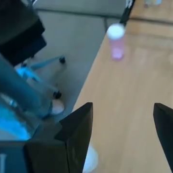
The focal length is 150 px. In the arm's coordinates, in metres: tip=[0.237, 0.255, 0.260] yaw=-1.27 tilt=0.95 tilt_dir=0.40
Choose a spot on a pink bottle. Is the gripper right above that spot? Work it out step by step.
Pink bottle: at (116, 40)
Where the gripper would land: (128, 147)
Error right in the picture ≈ -0.006 m
Error up in the picture ≈ 0.152 m
Picture right, in the arm's axes = (cos(yaw), sin(yaw)) = (cos(-1.27), sin(-1.27)) = (0.296, -0.955)
Picture up, in the arm's axes = (-sin(yaw), cos(yaw)) = (0.955, 0.296)
Move = error right * picture right + error up * picture up = -0.006 * (0.296, -0.955) + 0.152 * (0.955, 0.296) = (0.143, 0.051) m
New position = tip + move = (0.237, 0.255) + (0.143, 0.051) = (0.380, 0.306) m
Distance to move = sqrt(0.143^2 + 0.051^2) = 0.152 m
Lined up (within 0.02 m)? 0.152 >= 0.02, so no
